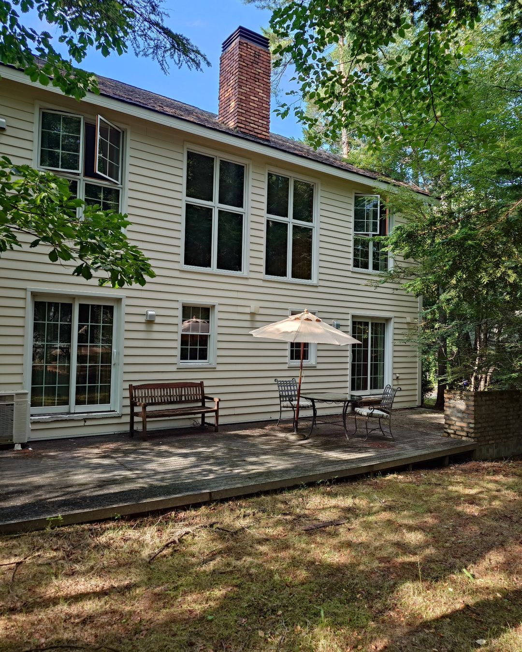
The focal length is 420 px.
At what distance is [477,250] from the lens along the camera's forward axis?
5.51 metres

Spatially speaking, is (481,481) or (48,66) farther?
(481,481)

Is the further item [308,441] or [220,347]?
[220,347]

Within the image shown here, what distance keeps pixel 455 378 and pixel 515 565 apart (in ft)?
15.3

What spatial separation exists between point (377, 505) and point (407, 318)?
293 inches

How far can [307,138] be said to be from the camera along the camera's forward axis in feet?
23.1

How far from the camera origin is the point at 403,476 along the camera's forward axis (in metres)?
5.80

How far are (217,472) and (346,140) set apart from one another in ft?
57.3

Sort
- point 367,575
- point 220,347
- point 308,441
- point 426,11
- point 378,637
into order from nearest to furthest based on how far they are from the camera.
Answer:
point 378,637, point 367,575, point 426,11, point 308,441, point 220,347

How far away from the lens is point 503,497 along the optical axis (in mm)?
5195

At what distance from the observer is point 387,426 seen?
8.35 metres

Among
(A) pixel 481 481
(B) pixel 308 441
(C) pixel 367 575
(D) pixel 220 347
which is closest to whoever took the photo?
(C) pixel 367 575

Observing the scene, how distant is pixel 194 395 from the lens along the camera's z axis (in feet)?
24.7

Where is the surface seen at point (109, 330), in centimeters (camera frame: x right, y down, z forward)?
(-257, 8, 716)

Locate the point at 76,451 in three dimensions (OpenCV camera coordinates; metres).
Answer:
(-2.55, 1.73, 5.84)

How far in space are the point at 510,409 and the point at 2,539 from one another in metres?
7.52

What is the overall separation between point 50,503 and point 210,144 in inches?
263

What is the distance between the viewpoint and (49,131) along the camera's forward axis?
6.63 meters

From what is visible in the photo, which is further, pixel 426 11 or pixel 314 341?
pixel 314 341

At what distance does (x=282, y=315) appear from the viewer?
9.02 m

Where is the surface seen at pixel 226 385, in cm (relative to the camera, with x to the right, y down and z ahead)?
(-66, 116, 819)

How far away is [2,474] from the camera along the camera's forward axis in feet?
15.1

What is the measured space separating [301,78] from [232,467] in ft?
17.9
